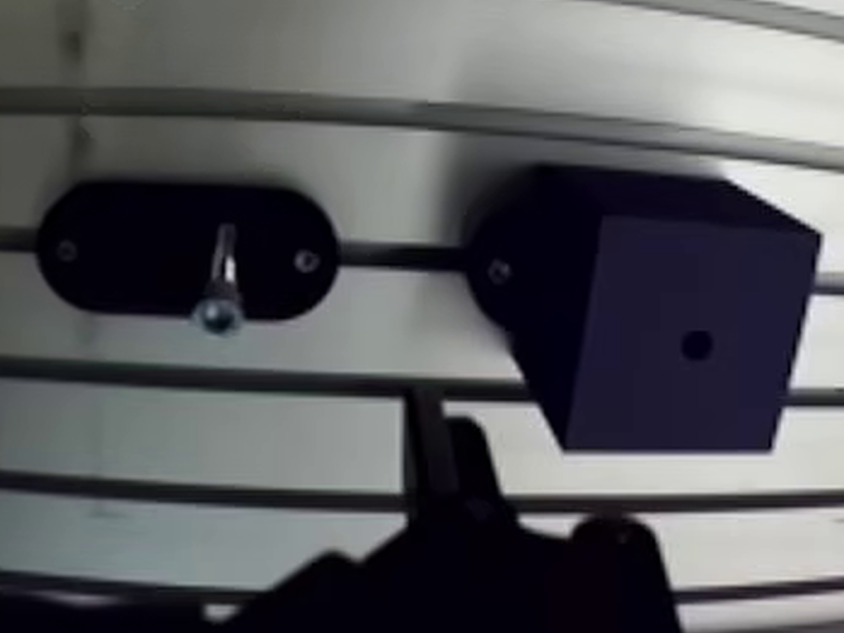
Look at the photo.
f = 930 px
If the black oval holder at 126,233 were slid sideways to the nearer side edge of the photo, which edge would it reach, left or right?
Left
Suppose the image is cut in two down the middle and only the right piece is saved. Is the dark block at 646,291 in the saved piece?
Yes
